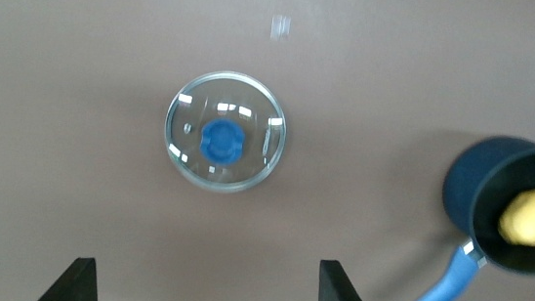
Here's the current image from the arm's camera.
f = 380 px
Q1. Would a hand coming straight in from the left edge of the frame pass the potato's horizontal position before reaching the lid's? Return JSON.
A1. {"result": "no"}

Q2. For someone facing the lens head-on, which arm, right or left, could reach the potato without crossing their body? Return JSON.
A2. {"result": "left"}

